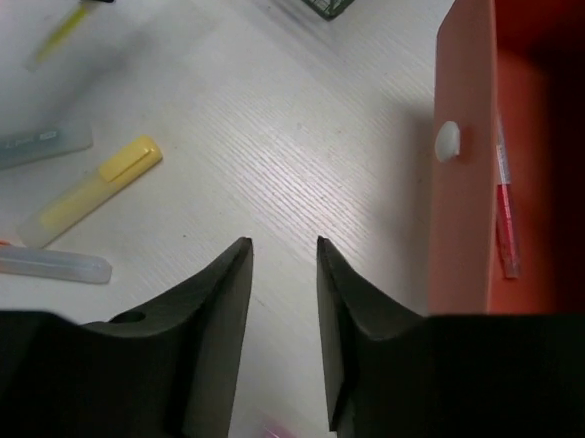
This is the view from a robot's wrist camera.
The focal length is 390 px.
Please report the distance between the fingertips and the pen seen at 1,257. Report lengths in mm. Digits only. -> 241
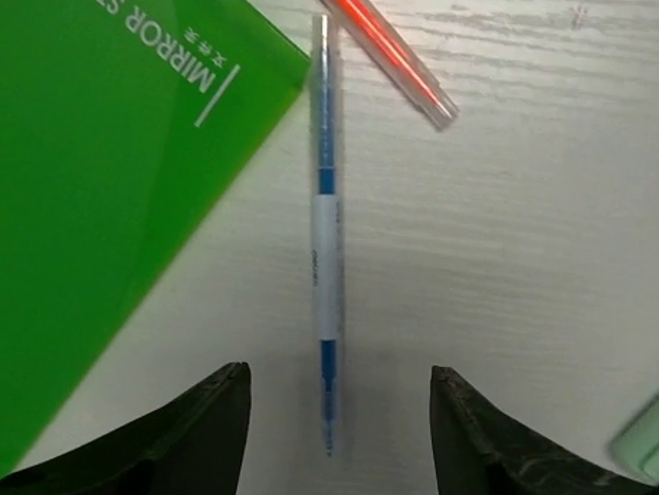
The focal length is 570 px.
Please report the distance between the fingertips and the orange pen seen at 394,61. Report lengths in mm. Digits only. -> 99
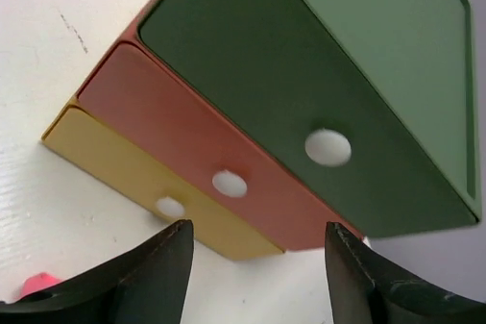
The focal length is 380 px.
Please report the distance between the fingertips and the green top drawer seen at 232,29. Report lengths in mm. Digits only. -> 78
